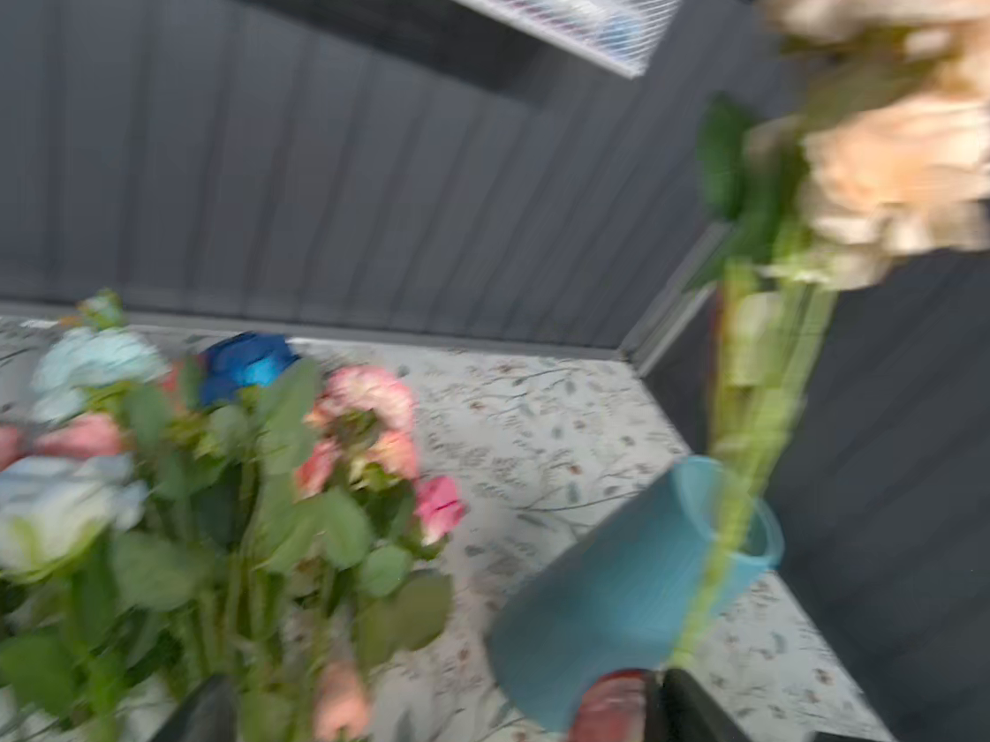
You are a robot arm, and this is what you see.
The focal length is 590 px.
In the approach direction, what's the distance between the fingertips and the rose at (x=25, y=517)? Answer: About 16.6 cm.
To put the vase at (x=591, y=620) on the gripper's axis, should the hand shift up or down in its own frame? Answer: Down.
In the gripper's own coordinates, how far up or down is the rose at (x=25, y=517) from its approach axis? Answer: 10.6 cm down.
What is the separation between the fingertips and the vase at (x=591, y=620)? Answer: About 31.0 cm.
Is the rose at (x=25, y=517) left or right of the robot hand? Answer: Left.
